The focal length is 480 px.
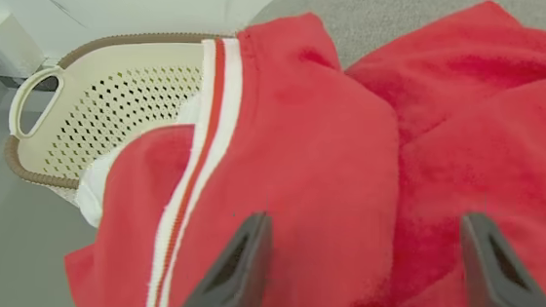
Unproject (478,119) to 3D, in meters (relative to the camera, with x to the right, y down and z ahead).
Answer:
(0.063, -0.011, 0.138)

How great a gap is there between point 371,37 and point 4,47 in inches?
20.97

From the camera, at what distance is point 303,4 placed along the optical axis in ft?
0.939

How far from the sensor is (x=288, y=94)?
0.511 ft

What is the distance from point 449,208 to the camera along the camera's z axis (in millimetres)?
125

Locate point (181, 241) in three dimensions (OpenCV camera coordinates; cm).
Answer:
(-2.5, 2.5, 13.4)

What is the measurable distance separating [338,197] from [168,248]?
0.050 m

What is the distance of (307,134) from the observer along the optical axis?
14.1 centimetres

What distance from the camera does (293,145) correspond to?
140 mm

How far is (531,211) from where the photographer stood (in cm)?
12.0

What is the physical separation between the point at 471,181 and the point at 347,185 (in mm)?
38

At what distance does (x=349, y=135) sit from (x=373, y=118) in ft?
0.035

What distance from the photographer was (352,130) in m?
0.137

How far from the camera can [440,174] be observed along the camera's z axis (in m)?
0.133
